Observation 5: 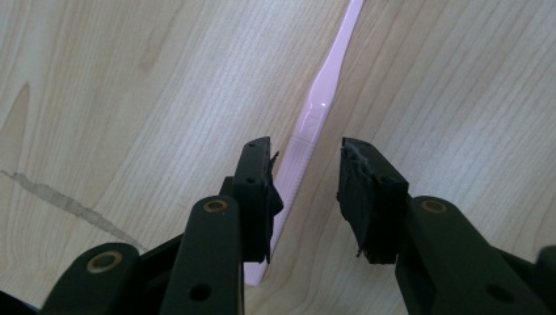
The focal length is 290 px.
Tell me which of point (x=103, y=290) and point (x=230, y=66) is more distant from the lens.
point (x=230, y=66)
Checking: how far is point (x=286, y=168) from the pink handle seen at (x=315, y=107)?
approximately 0.033 m
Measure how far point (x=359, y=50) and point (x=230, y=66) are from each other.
approximately 0.062 m
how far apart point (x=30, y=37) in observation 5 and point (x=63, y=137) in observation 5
approximately 0.051 m
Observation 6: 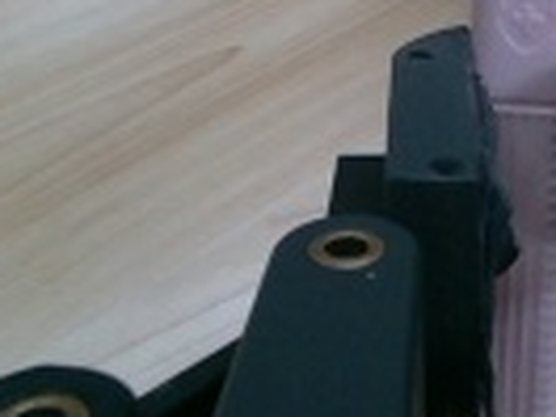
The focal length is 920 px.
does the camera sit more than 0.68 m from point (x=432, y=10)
no
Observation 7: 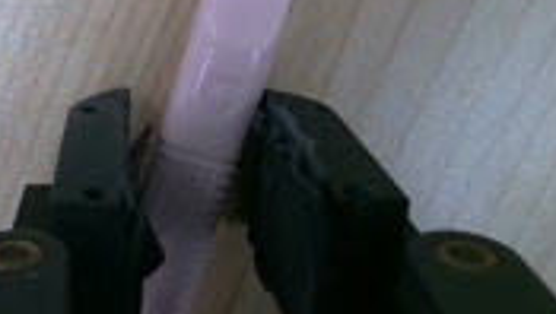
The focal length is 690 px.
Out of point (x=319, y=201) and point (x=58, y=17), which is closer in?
point (x=319, y=201)
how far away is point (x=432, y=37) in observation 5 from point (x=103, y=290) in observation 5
approximately 0.151 m
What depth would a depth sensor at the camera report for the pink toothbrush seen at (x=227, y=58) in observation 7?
approximately 0.087 m
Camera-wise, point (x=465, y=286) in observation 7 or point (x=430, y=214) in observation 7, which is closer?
point (x=465, y=286) in observation 7
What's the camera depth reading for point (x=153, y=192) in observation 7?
approximately 0.090 m
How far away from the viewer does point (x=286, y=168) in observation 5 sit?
approximately 0.146 m
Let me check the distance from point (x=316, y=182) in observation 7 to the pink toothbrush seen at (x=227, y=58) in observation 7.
approximately 0.020 m
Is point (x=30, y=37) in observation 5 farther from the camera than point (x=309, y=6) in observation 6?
no
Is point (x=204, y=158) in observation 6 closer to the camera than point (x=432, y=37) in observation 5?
no
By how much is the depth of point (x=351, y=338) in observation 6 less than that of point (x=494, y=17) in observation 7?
0.045 m
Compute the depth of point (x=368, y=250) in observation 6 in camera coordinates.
approximately 0.075 m
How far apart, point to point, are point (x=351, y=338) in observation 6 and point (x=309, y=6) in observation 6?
approximately 0.256 m
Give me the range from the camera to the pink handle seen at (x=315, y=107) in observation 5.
approximately 0.139 m
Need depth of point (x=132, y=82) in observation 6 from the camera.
approximately 0.290 m
